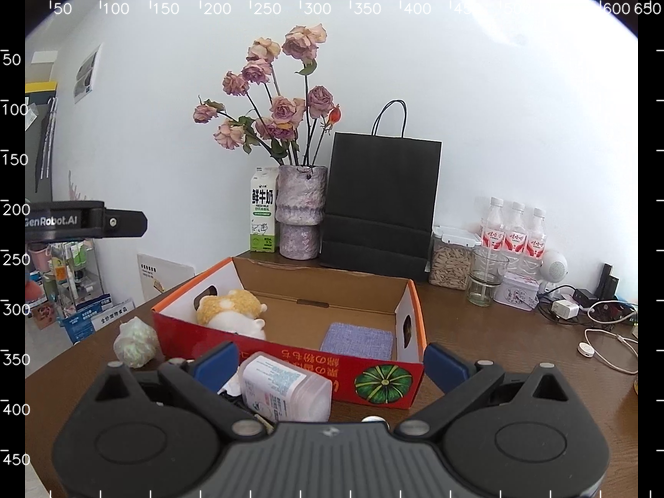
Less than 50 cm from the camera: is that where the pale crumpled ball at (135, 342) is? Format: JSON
{"value": true}
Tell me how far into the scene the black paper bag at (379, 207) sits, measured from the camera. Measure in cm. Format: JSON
{"value_cm": 63.5}
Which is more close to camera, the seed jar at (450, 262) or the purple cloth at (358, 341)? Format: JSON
{"value": "purple cloth"}
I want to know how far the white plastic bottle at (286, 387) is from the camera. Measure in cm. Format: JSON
{"value_cm": 23.6}
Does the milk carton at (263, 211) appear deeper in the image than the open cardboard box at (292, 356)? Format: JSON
{"value": true}
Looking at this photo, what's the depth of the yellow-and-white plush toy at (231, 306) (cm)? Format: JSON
{"value_cm": 38.0}
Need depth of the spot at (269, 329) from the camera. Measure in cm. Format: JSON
{"value_cm": 43.4}
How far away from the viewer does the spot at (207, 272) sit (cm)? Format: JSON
{"value_cm": 44.1}
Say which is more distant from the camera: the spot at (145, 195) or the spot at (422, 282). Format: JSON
{"value": "spot at (145, 195)"}
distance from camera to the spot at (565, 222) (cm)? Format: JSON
{"value_cm": 56.7}
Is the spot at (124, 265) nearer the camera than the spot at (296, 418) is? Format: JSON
{"value": false}
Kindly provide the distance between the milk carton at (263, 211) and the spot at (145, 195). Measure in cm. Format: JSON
{"value_cm": 72.1}
